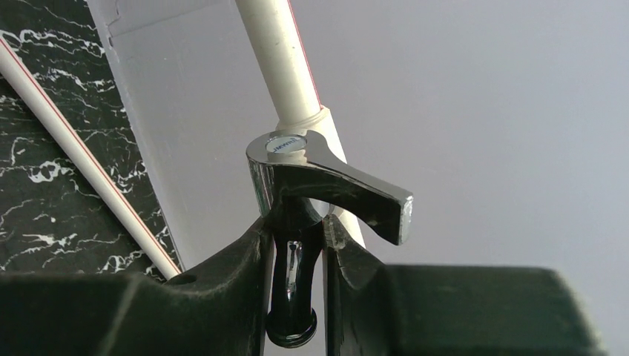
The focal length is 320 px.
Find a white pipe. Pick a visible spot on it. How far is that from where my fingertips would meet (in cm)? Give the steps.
Where the fingertips would meet: pixel (298, 219), depth ≈ 14.9 cm
White pipe: pixel (267, 16), depth ≈ 14.9 cm
Forward = object depth − fingertip depth = 14.9 − 14.9 = 0.0 cm
Right of the fingertips ≈ -1.4 cm
Down from the fingertips ≈ -9.4 cm
Straight-line distance = √(forward² + right² + down²) = √(0.0² + (-1.4)² + (-9.4)²) = 9.5 cm
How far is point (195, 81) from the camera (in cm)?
56.6
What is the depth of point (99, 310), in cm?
3.1
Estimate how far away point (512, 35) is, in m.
0.48
